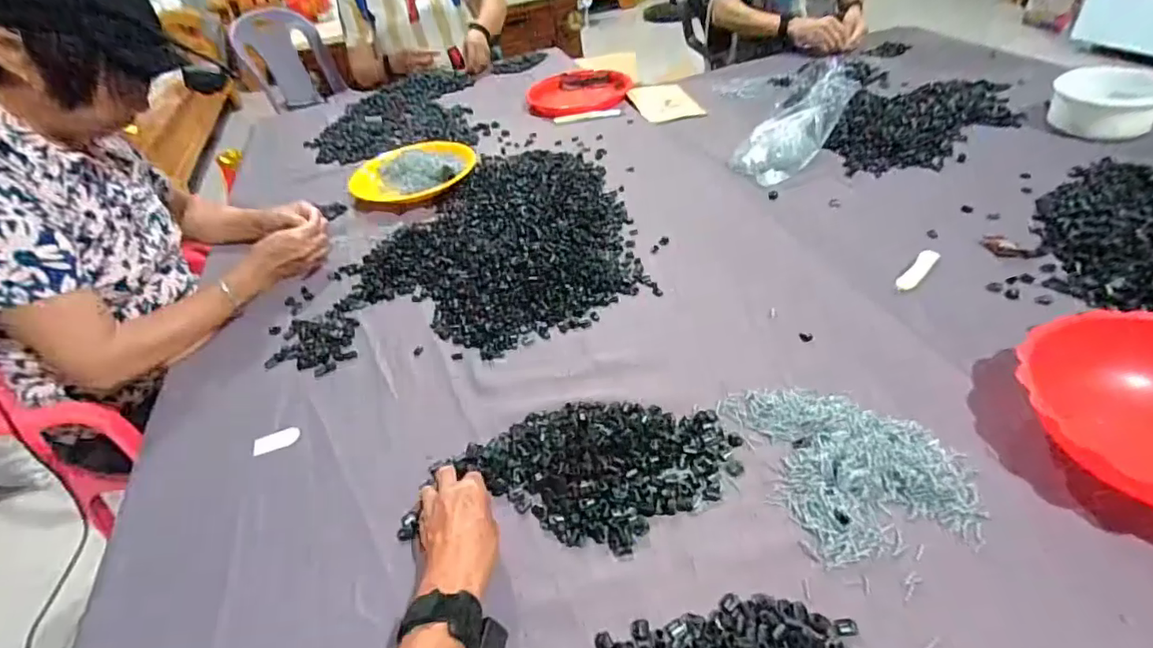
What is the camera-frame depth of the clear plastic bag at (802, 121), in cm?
101.4
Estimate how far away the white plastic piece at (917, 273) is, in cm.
76.9
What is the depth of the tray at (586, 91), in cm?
136.0
